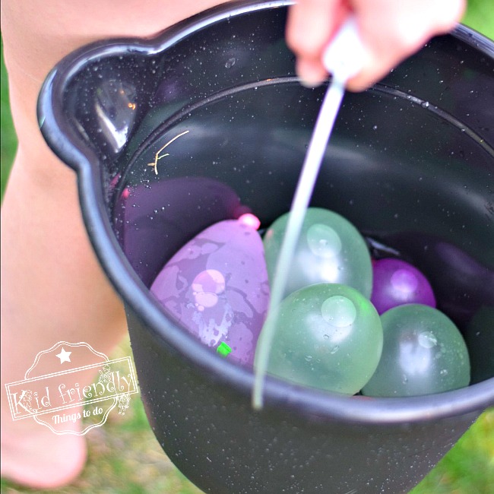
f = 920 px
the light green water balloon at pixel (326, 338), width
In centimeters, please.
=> Approximately 6.1 centimeters
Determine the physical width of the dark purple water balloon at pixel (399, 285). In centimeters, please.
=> Approximately 3.8 centimeters
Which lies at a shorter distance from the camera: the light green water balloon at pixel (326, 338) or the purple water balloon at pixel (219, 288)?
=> The light green water balloon
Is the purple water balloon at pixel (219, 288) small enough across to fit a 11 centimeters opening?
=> Yep
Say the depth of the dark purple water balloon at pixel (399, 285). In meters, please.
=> Approximately 0.555 meters
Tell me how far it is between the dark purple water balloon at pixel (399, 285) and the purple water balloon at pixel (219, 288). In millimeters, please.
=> Approximately 115 millimeters
